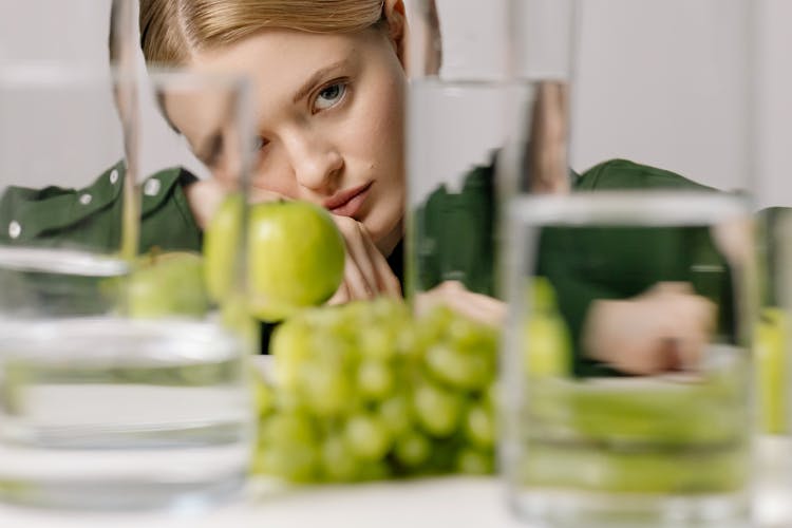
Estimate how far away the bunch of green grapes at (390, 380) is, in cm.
75.1
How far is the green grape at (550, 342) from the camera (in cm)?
67.5
